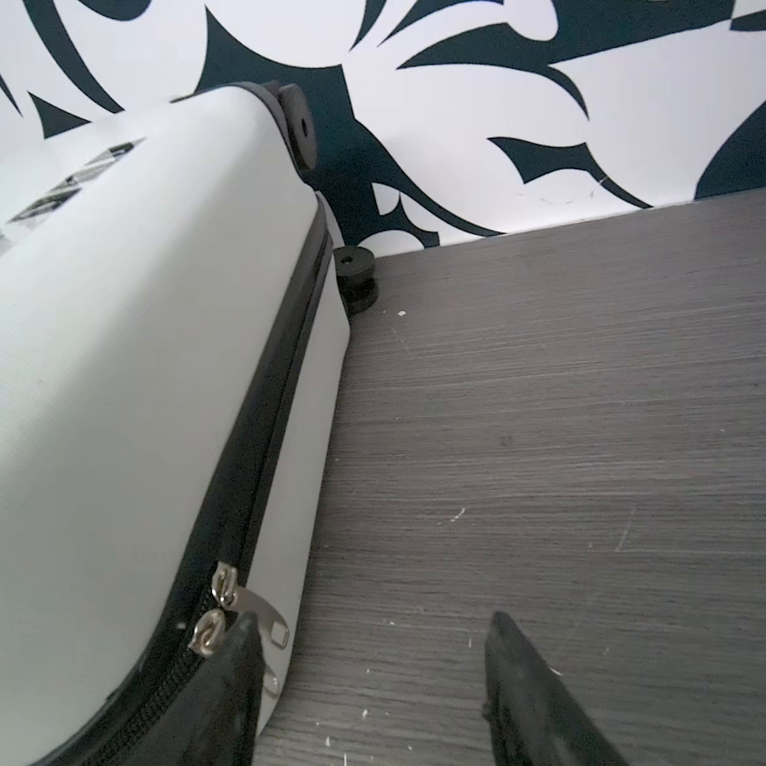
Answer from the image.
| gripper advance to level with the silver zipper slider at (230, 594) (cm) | 5 |
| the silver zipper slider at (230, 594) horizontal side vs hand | left |
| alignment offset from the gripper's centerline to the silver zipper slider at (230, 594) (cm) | left by 5 and down by 5 |
